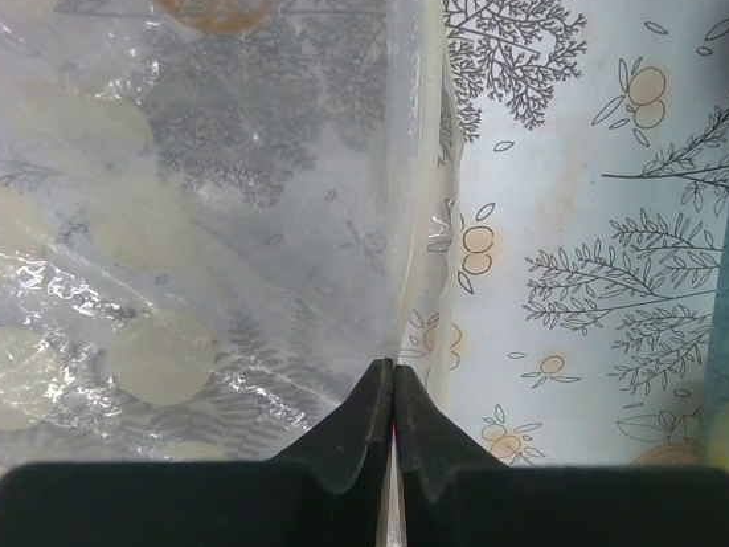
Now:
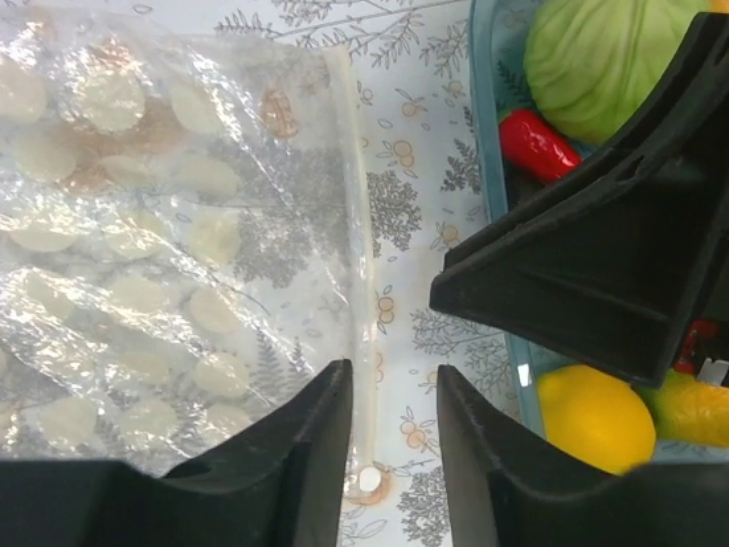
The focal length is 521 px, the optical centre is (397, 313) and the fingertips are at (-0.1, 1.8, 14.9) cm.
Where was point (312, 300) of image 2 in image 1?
[328, 231]
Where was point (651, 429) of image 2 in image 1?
out of view
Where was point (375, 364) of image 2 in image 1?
[447, 340]
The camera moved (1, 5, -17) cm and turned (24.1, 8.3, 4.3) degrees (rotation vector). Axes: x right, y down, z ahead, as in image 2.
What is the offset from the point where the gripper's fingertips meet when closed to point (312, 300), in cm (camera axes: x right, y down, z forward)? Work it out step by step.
Same point in image 1: (328, 231)
Lens distortion: small
Corrected for the turn = (328, 231) rotated by (-24.1, -8.3, -4.3) degrees = (247, 464)
Shift in y = 464 - 300 = 164 px
Pixels from centre = 464 - 313 = 151 px
Depth = (focal length * move down - pixels from centre * move ahead) / shift = (521 * 5 - 151 * (-17)) / 164 = (2605 - (-2567)) / 164 = 5172 / 164 = 31.5 cm
Right of the camera = (x - centre x) * depth / focal length = (312 - 397) * 31.5 / 521 = -5.1 cm
Down from the camera = (y - centre y) * depth / focal length = (300 - 313) * 31.5 / 521 = -0.8 cm
Offset = (right, down, depth) - fingertips = (-5.1, -0.8, 31.5) - (-0.1, 1.8, 14.9) = (-5.0, -2.6, 16.6) cm
Between the fingers? no
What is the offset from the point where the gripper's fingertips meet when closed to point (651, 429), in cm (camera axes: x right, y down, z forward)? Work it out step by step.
Same point in image 1: out of view, so can't triangulate
Depth ≈ 31.2 cm
Right of the camera ≈ 15.4 cm
Down from the camera ≈ 7.0 cm
Offset = (right, down, depth) - fingertips = (15.4, 7.0, 31.2) - (-0.1, 1.8, 14.9) = (15.5, 5.2, 16.3) cm
Between the fingers? no
